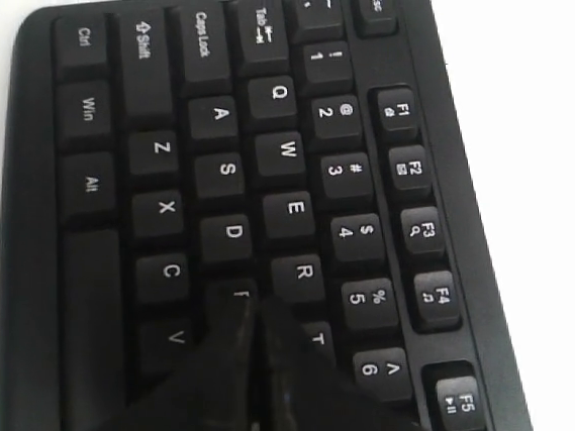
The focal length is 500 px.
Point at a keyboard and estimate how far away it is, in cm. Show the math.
Pixel: (37, 300)
Edge pixels: (0, 239), (484, 239)
Size in pixels = 484 − 0 = 484 px
Physical size ≈ 14.4 cm
Distance from the camera = focal length × physical size / size in pixels = 500 × 14.4 / 484 = 14.9 cm
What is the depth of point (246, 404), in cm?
7.2
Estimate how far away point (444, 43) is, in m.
0.180
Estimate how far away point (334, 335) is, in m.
0.140
